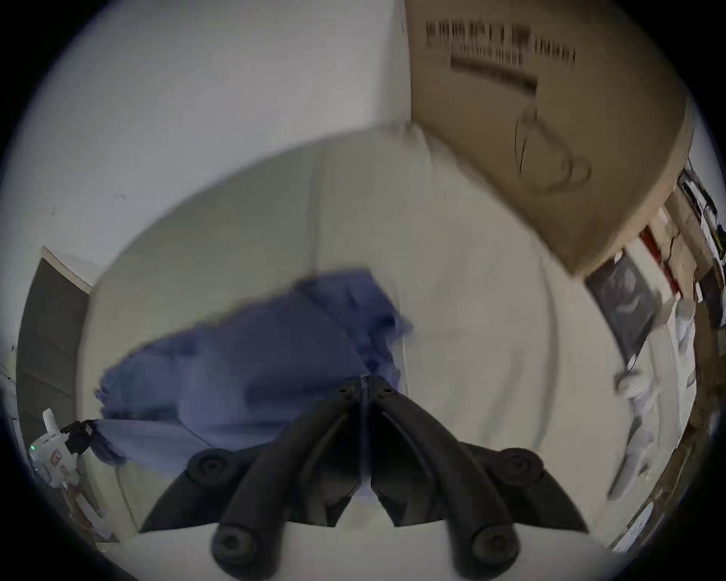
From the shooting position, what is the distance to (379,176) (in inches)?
13.45

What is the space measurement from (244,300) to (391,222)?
0.724ft

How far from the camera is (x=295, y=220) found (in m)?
0.31

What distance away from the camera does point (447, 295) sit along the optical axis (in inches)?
8.76

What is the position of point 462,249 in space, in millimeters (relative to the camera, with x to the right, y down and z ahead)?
(126, -52, 249)

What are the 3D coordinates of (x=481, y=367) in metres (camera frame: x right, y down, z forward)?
(0.115, 0.075, 0.181)

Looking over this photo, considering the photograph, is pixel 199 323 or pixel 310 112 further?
pixel 310 112

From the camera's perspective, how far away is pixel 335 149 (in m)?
0.42

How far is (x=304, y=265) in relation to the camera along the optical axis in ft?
0.86

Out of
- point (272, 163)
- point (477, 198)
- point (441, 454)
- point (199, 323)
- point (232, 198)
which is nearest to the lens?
point (441, 454)

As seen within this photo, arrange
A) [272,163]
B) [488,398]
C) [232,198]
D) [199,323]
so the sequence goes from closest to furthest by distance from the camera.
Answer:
[488,398], [199,323], [232,198], [272,163]

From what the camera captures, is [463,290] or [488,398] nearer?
[488,398]

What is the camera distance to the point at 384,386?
3.78 inches

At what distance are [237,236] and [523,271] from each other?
1.412 feet

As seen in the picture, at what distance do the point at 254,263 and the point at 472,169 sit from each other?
1.377 ft

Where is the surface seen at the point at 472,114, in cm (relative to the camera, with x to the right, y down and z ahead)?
(20.9, -33.5, 28.2)

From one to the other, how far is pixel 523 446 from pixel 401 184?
392 millimetres

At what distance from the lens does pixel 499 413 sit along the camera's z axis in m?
0.16

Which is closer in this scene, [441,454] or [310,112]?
[441,454]

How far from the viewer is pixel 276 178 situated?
38.8 centimetres

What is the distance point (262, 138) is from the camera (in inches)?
16.90

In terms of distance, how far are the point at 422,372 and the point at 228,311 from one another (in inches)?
9.56

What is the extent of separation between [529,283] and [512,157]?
21.6 cm
